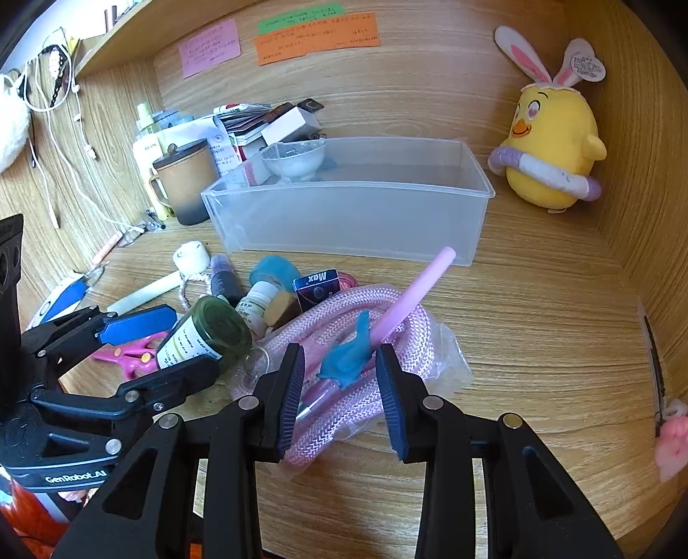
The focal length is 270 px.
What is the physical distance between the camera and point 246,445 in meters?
0.06

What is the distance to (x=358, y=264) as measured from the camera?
0.778 feet

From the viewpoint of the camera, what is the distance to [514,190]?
32.2cm

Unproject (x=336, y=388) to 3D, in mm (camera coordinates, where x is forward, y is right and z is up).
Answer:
(114, -3, -49)

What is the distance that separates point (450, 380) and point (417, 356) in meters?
0.05

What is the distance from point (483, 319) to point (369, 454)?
122mm

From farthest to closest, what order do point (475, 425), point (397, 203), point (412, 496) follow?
point (397, 203) → point (412, 496) → point (475, 425)

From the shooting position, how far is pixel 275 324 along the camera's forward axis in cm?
16.8

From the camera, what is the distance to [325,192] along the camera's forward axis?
0.20 meters

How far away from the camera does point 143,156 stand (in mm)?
315

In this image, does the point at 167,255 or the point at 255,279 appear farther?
the point at 167,255

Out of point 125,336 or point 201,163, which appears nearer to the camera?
point 125,336

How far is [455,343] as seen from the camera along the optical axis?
0.541 ft

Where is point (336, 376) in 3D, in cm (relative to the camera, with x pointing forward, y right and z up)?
(11.2, -0.3, -4.2)

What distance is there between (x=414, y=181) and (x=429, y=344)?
0.854 ft

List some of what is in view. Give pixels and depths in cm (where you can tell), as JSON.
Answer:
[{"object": "green pump bottle", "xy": [203, 336], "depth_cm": 12.0}, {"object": "blue fin", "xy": [347, 361], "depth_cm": 11.3}, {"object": "yellow plush chick", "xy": [552, 150]}, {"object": "bagged pink rope", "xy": [415, 350]}, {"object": "clear plastic bin", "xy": [352, 211]}]

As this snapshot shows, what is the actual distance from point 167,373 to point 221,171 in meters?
0.38

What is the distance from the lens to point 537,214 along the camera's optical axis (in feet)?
0.90
